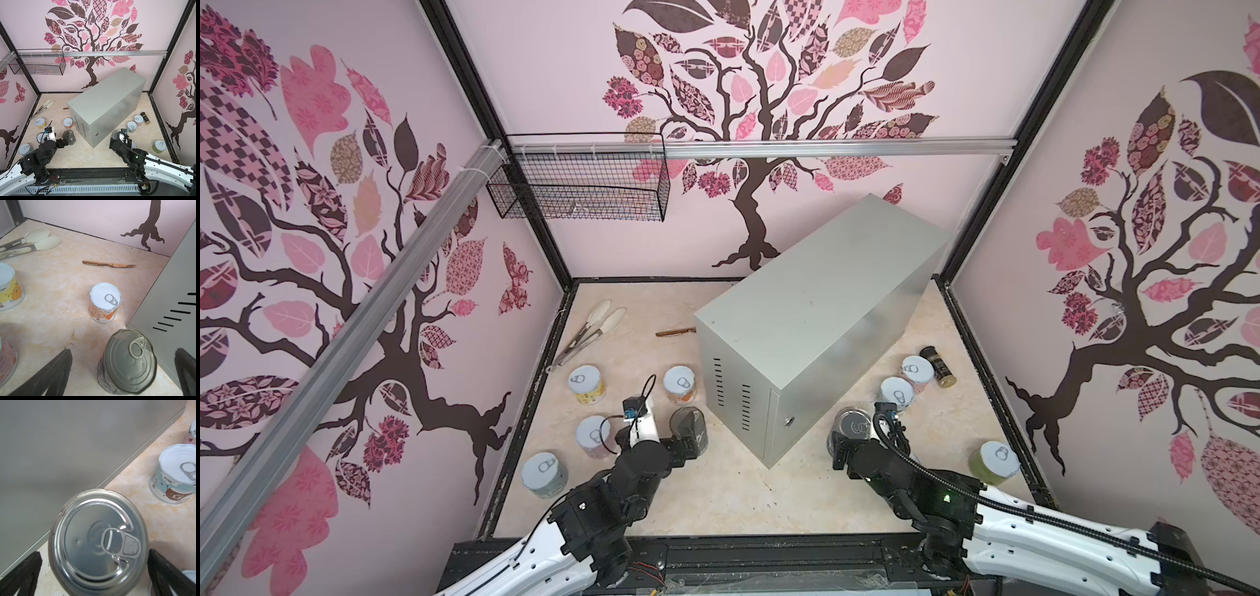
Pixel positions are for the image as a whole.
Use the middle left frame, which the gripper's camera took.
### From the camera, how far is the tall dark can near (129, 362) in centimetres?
I'd estimate 13.9 cm.

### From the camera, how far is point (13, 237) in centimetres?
I'd estimate 44.4 cm.

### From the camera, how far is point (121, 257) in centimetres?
I'd estimate 46.9 cm.

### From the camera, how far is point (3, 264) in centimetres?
I'd estimate 28.0 cm.

